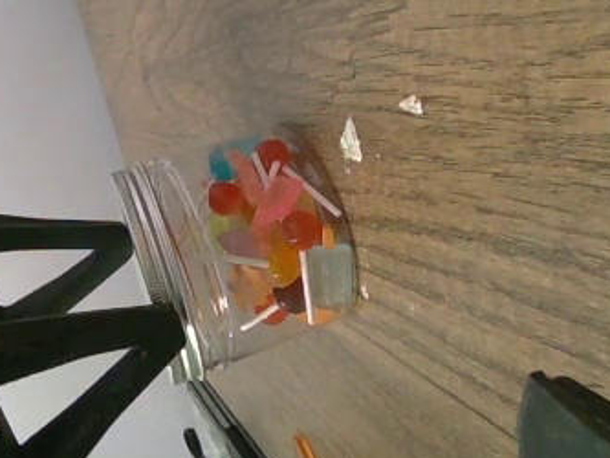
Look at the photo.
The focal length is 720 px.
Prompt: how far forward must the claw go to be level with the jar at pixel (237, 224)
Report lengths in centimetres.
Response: 14.5 centimetres or so.

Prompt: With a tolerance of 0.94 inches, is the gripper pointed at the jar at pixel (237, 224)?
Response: No.

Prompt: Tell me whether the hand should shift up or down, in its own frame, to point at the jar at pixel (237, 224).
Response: You'd move down.

